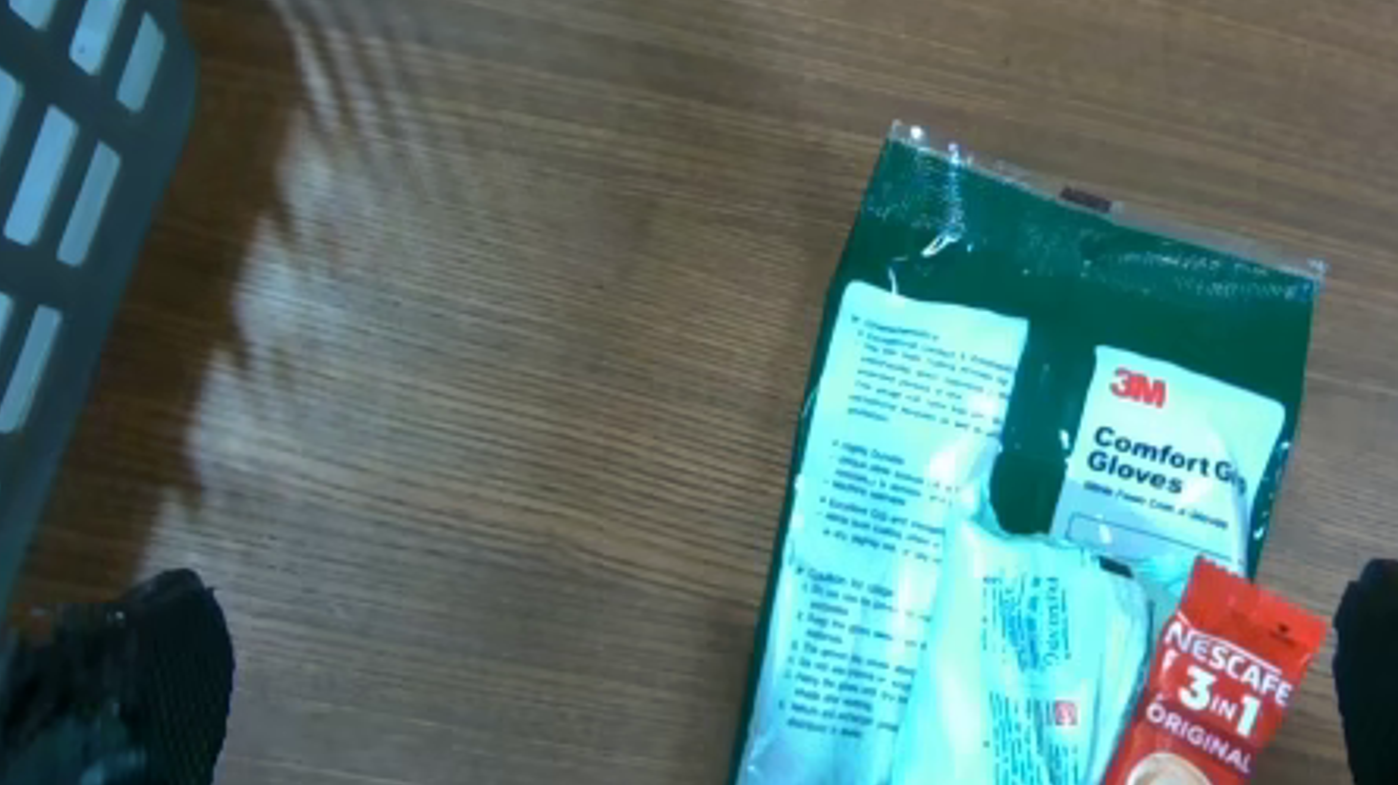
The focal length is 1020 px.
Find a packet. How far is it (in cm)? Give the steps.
Pixel: (1239, 642)
Opposite edges: (1148, 694), (1261, 748)
Size in the image = √((1261 − 1148)² + (748 − 694)²) = 125 px
Actual size ≈ 2.7 cm
Depth = focal length × actual size ÷ size in the image = 1020 × 2.7 ÷ 125 = 22.0 cm
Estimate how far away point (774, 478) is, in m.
0.280
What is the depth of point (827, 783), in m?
0.251
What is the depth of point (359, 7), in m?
0.293
